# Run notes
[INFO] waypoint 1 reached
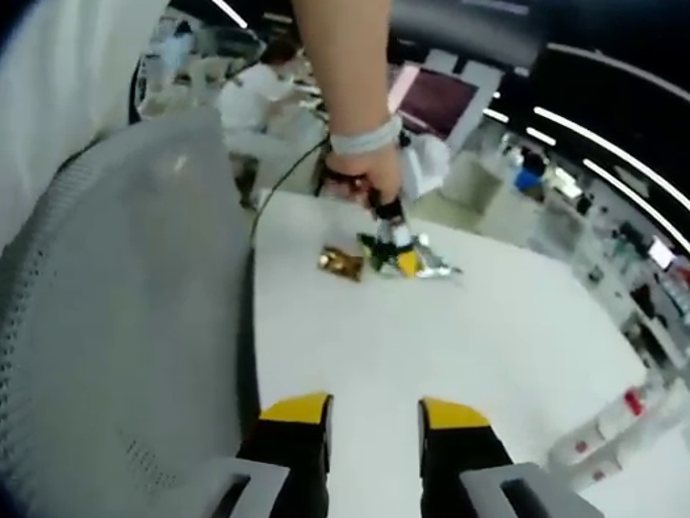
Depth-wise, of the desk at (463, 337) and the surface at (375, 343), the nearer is the surface at (375, 343).
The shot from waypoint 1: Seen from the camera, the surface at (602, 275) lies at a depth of 154.0 centimetres.
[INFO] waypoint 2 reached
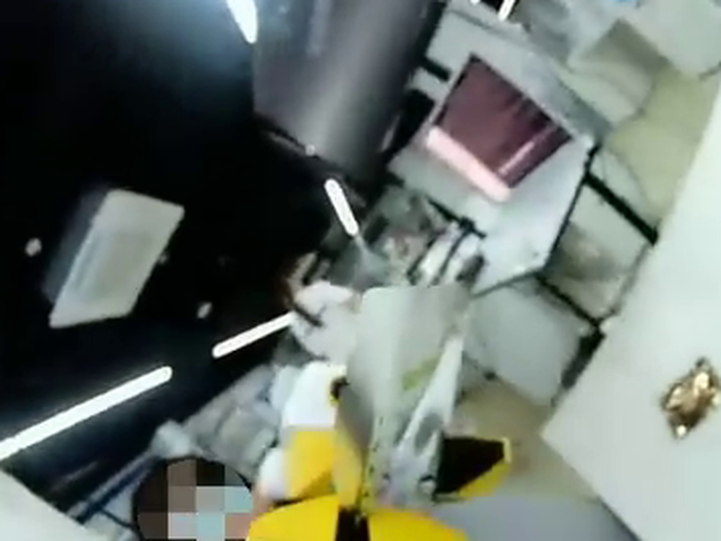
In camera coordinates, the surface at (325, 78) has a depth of 77.7 centimetres.
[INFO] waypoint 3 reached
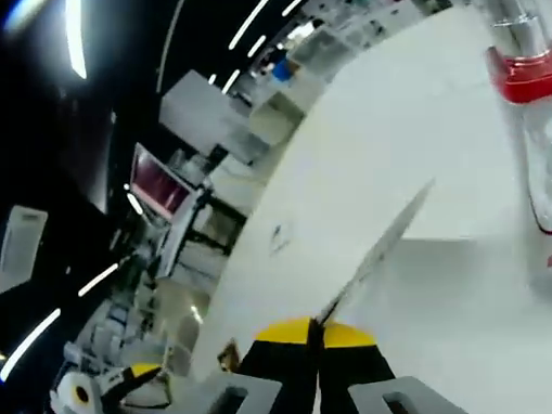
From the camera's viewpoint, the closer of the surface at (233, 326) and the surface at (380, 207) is the surface at (380, 207).
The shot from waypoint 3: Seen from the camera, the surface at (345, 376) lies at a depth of 5.5 centimetres.
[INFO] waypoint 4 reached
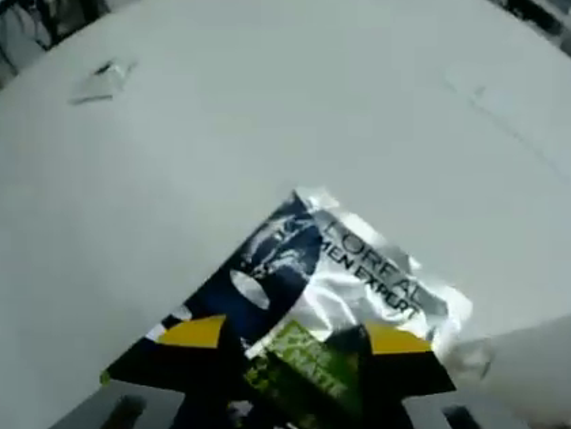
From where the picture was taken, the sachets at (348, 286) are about 13.6 centimetres away.
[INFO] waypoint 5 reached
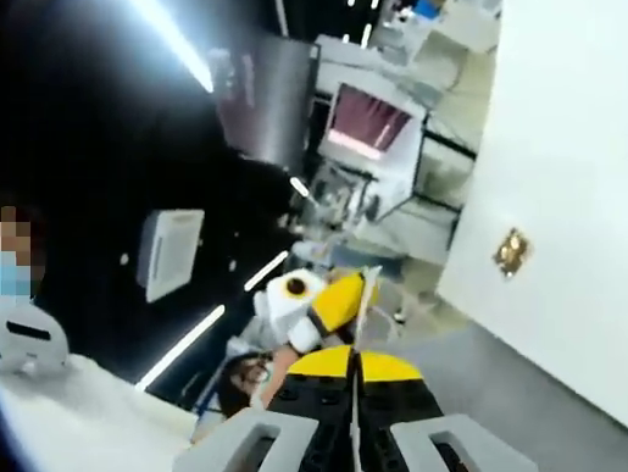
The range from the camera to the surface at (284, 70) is 54.3 centimetres.
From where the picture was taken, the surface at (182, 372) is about 371.8 centimetres away.
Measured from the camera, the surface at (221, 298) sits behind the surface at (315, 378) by 455.5 centimetres.
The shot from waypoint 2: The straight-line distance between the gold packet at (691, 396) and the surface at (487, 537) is 21.4 centimetres.
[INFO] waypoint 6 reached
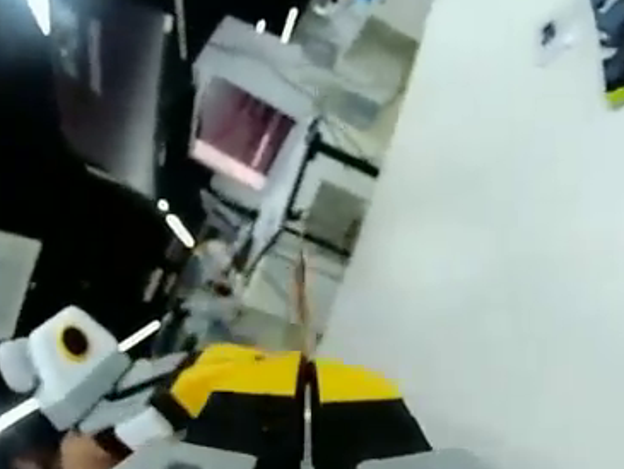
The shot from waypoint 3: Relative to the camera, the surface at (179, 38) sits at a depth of 286.0 centimetres.
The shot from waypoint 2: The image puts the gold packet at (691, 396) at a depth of 27.7 centimetres.
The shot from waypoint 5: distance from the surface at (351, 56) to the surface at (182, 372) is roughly 617.6 centimetres
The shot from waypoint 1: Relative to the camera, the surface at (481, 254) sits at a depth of 61.3 centimetres.
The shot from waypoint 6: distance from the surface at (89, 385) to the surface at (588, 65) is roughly 40.0 centimetres
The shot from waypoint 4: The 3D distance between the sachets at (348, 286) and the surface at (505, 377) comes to 11.6 centimetres.
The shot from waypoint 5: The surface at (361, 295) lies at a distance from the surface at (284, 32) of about 407.6 centimetres.
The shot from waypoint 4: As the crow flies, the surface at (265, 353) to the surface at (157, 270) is 7.0 centimetres.
